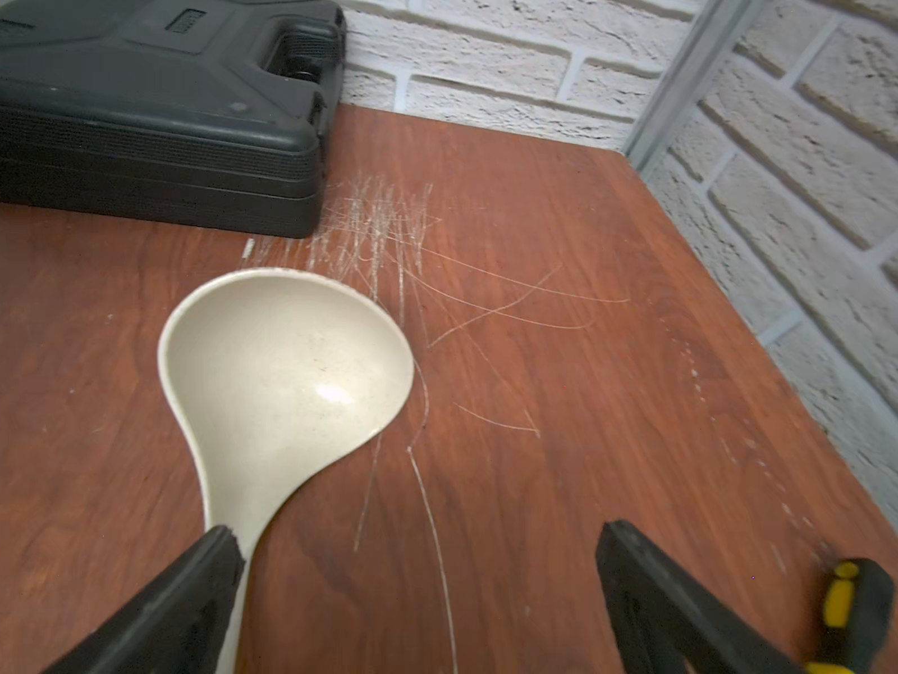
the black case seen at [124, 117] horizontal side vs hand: Left.
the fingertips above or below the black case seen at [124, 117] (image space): Below.
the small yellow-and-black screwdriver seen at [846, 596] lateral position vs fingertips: Right by 18.3 cm.
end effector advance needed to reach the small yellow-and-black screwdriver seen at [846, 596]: 3.8 cm.
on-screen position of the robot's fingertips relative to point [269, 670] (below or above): Above.
